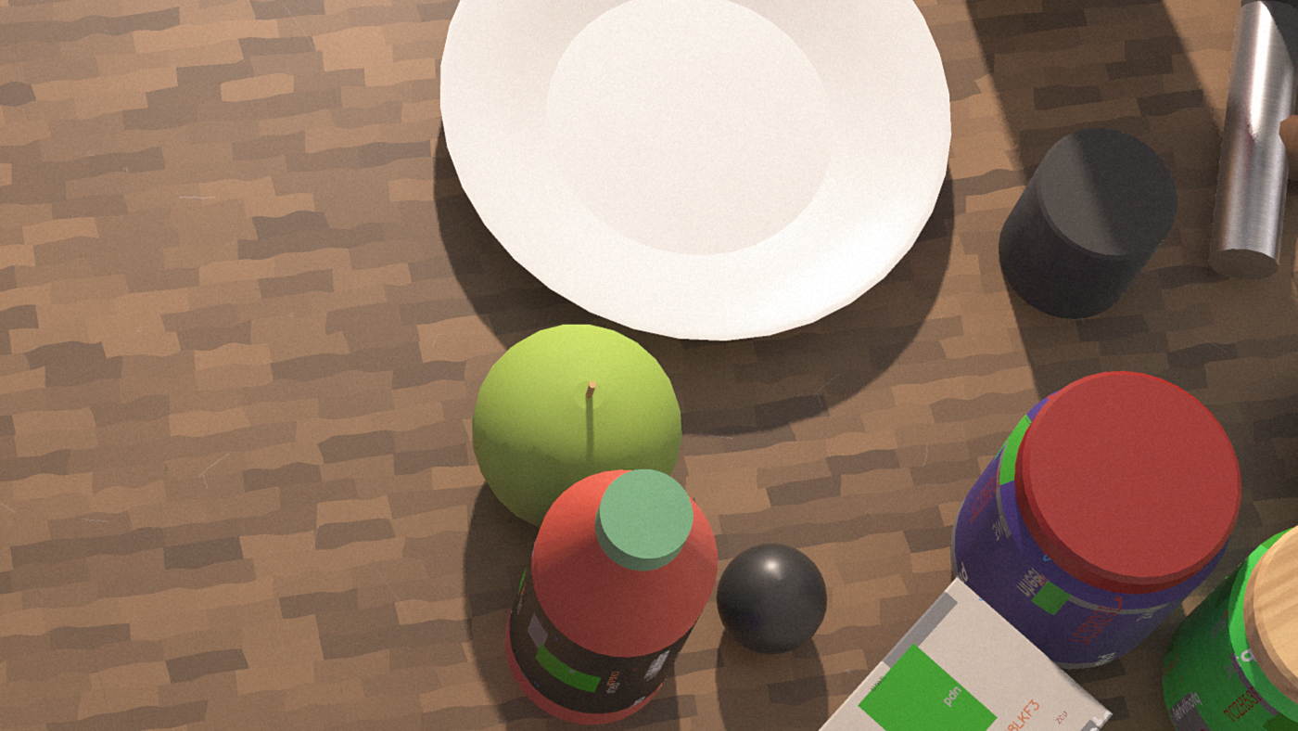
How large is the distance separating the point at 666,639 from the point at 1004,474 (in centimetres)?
14.1

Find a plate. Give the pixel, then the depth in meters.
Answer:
(699, 151), 1.208 meters

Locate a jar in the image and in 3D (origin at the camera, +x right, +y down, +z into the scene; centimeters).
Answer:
[1099,516], at (15.3, 5.1, 107.1)

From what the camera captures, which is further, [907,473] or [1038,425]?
[907,473]

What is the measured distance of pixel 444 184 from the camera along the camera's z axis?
1.192 m

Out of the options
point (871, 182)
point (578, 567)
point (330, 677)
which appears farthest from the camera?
point (871, 182)

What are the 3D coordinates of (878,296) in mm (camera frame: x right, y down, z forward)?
(88, -26, 1201)

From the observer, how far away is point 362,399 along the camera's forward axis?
115.5 centimetres

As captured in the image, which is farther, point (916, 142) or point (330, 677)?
point (916, 142)

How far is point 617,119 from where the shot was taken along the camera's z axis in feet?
3.962

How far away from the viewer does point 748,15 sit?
1.233 metres

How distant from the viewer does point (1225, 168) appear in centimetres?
122.3

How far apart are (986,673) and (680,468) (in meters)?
0.153

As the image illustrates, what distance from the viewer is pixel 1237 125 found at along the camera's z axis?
1226 millimetres

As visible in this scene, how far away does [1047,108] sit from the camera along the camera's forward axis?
124.1 cm

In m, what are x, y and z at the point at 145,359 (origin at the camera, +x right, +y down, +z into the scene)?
(-0.184, -0.002, 1.149)

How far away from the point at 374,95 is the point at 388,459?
14.8 cm

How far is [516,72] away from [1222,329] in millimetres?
290

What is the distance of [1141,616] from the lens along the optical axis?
1093 millimetres
